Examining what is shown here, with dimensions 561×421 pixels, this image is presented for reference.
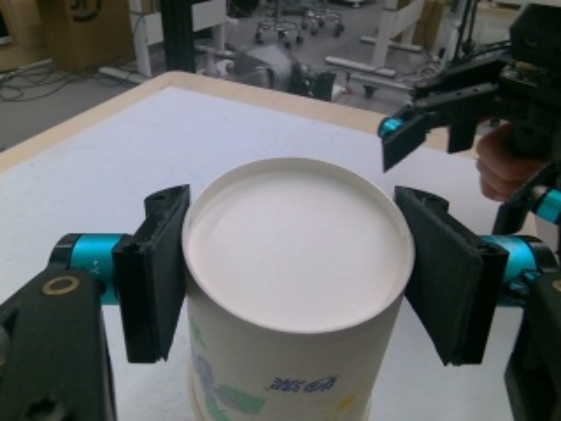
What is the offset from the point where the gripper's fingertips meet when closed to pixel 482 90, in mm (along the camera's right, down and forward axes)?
(123, -82, 130)

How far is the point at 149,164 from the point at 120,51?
2437 mm

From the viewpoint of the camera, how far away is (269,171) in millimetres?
114

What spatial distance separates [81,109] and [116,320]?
6.599 ft

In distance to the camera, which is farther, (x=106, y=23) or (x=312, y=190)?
(x=106, y=23)

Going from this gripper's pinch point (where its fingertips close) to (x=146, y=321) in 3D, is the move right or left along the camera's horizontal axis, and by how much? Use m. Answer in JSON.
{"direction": "left", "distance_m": 0.030}

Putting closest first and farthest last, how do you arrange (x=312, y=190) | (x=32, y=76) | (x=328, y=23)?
(x=312, y=190)
(x=32, y=76)
(x=328, y=23)

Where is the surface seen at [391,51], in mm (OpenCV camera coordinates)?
(860, -1236, 3008)

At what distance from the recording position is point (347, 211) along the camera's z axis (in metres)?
0.101

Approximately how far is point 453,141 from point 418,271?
20.6 cm

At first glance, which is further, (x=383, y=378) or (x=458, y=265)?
(x=383, y=378)

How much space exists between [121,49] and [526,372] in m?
2.831

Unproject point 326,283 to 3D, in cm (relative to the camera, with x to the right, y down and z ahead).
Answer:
(1.0, 1.6, 8.6)

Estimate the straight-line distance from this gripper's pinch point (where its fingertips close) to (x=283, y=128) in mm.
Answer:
404

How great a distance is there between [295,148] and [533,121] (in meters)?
0.266

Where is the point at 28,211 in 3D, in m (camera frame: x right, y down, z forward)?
(-0.233, 0.001, 0.337)

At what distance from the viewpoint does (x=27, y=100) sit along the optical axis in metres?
1.972

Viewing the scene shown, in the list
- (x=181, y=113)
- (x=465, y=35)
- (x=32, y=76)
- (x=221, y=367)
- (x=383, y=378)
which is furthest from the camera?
(x=32, y=76)

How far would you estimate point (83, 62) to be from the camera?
226.0cm

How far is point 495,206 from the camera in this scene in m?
0.405

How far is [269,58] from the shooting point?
1.933 metres

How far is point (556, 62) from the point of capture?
21.7 cm

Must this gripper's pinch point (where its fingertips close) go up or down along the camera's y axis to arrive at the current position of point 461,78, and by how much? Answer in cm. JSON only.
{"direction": "up", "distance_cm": 9.5}

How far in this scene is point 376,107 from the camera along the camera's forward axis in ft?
6.962

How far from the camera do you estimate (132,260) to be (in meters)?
0.072

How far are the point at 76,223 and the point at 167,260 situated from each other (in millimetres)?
292

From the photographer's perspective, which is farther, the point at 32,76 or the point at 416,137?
the point at 32,76
